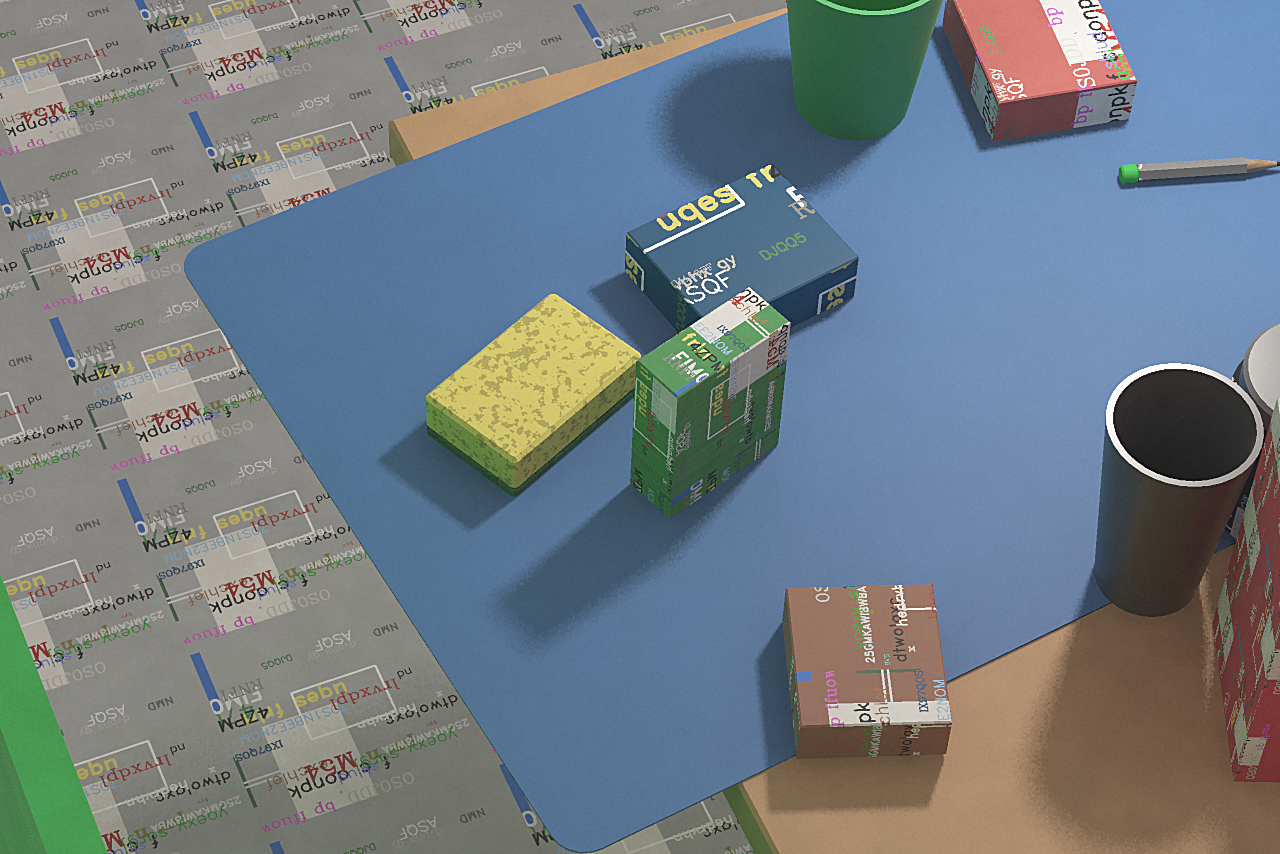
(1) Give me the range from the camera to the cup at pixel (1158, 512). Answer in a sentence.
Solution: It's 148 centimeters away.
(2) what is distance between the box at pixel (708, 402) and the sponge at pixel (532, 394)
Tell me briefly.
Solution: Best guess: 10 centimeters.
(3) distance camera the sponge at pixel (532, 394)
Answer in a sentence.
Solution: The sponge at pixel (532, 394) sits about 159 centimeters away.
(4) Guess how far the box at pixel (708, 402) is from the lens. Tell me briefly.
Solution: 153 centimeters or so.
